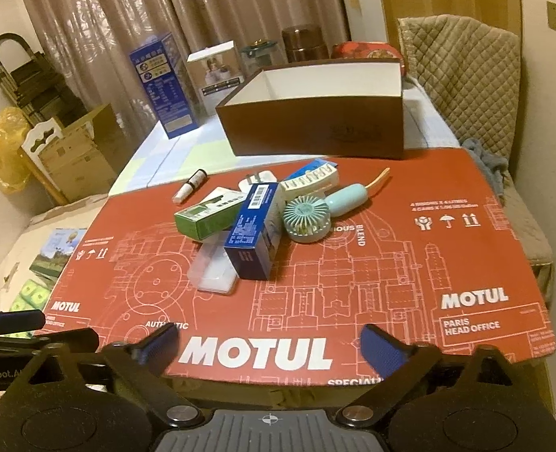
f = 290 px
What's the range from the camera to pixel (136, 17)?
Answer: 129.3 cm
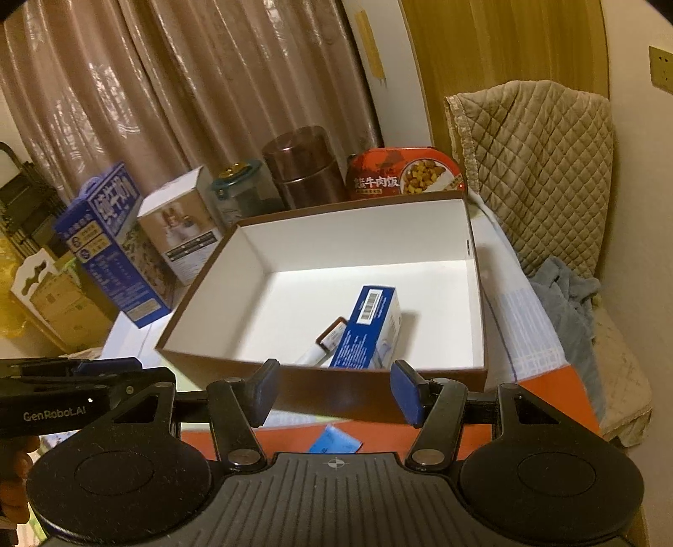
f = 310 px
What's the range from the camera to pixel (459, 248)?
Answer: 40.7 cm
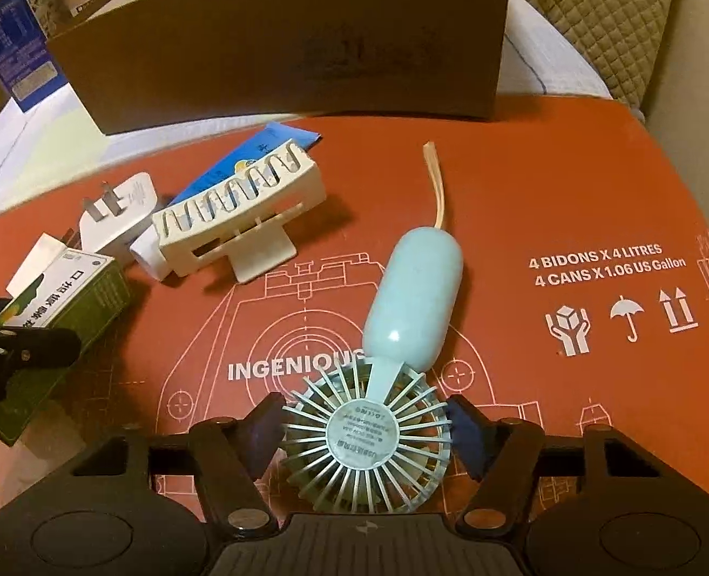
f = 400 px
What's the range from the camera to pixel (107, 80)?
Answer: 24.6 cm
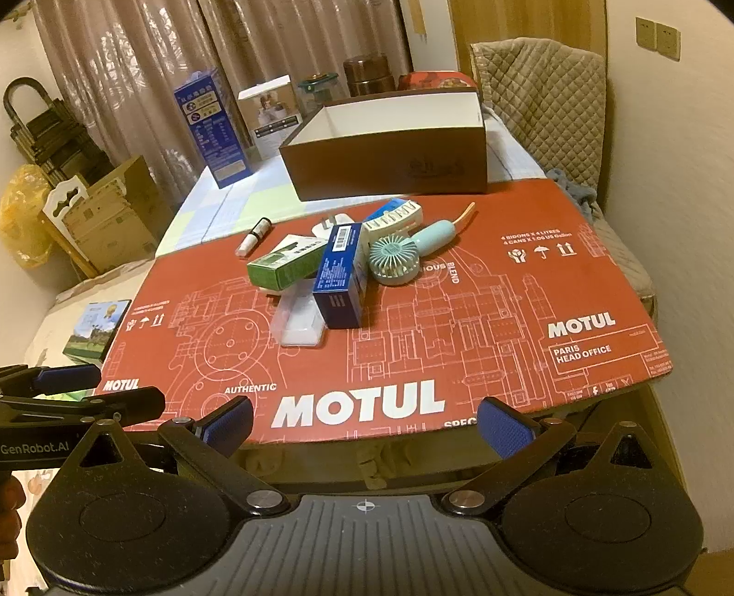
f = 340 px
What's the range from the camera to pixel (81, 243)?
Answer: 112.9 cm
